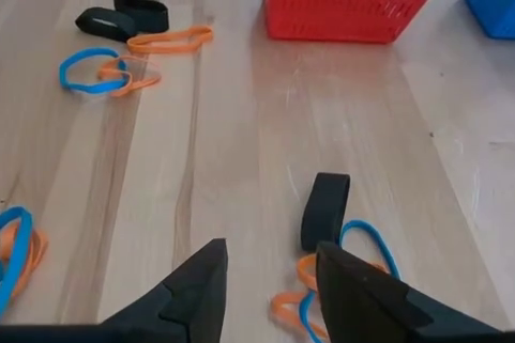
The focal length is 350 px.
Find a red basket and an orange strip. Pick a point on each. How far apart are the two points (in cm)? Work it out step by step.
Red basket: pixel (343, 20), depth ≈ 31.8 cm
Orange strip: pixel (200, 32), depth ≈ 33.4 cm
Offset across the image ≈ 13.3 cm
Depth offset = 33.4 - 31.8 = 1.6 cm
Total distance = √(offset across the image² + depth offset²) = √(13.3² + 1.6²) = 13.4 cm
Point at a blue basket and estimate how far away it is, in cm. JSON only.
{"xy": [514, 19], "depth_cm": 34.2}
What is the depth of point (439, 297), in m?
0.21
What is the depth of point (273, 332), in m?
0.19
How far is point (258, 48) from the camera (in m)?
0.33
